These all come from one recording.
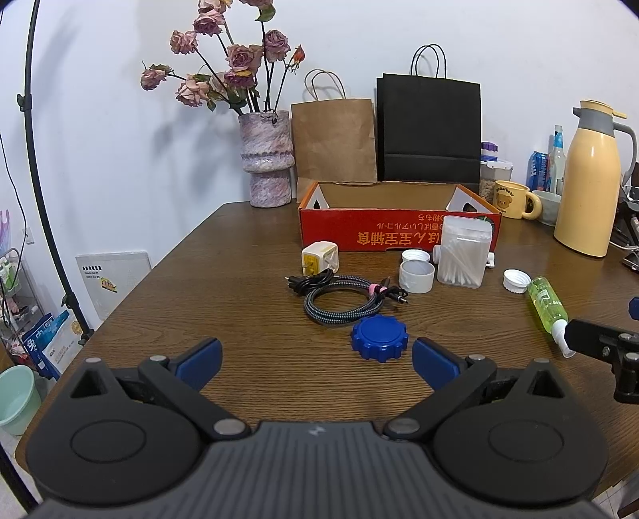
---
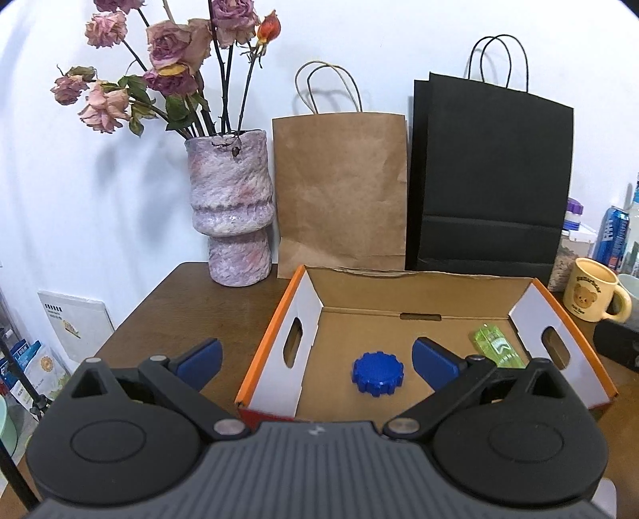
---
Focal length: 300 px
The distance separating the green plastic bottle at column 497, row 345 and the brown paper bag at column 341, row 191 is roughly 30.1 cm.
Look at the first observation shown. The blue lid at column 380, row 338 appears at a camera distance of 26.1 cm.
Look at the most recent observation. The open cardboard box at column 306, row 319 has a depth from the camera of 35.0 cm.
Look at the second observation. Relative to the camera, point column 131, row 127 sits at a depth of 31.8 cm.
